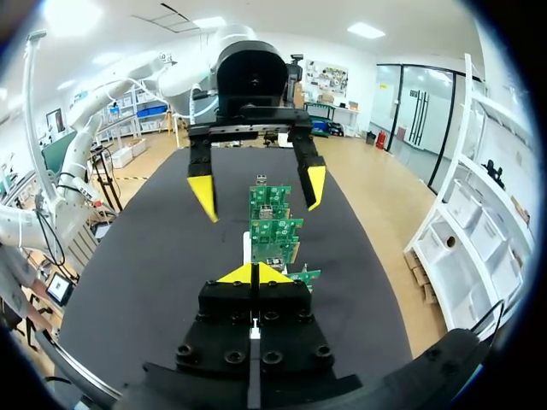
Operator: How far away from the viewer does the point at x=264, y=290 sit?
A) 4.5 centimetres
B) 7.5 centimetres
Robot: B
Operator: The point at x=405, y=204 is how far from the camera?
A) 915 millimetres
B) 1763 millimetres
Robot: B
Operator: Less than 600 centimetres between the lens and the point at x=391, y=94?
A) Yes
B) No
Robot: A
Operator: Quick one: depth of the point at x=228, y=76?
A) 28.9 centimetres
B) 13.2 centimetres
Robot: B
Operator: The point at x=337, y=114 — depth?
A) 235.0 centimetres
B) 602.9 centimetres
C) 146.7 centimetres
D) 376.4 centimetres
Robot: D
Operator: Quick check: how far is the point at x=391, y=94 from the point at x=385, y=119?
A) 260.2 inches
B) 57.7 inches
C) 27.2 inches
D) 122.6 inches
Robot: C
